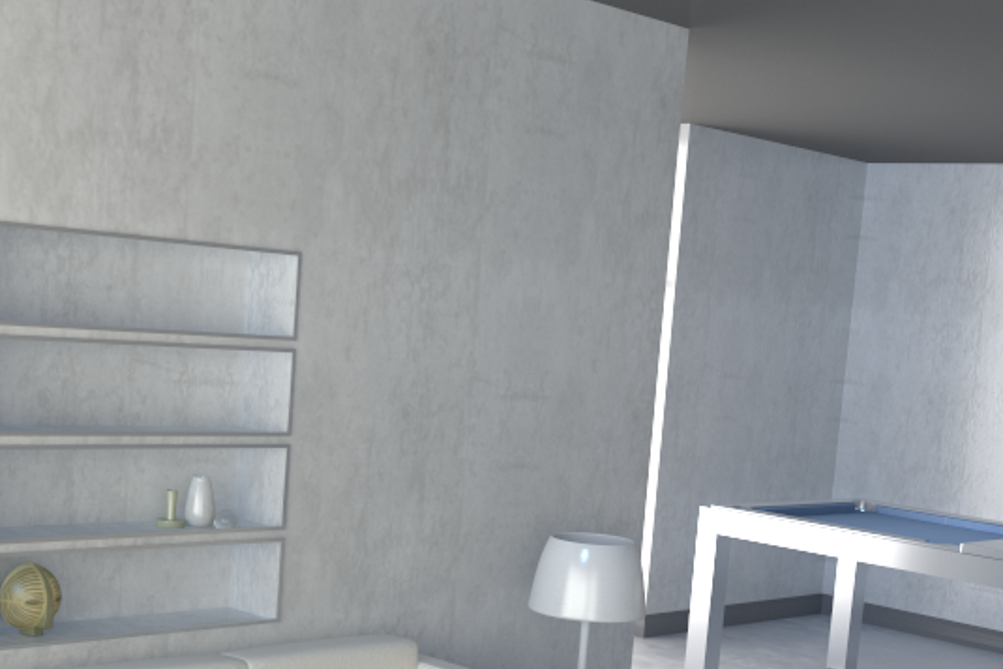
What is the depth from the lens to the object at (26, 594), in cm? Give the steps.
Edges: (30, 562), (30, 636)
Actual size across the line of sight ≈ 17.9 cm
Apparent size = 636 - 562 = 74 px
Focal length ≈ 1660 px
Depth = focal length · actual size / apparent size = 1660 · 17.9 / 74 = 401.5 cm
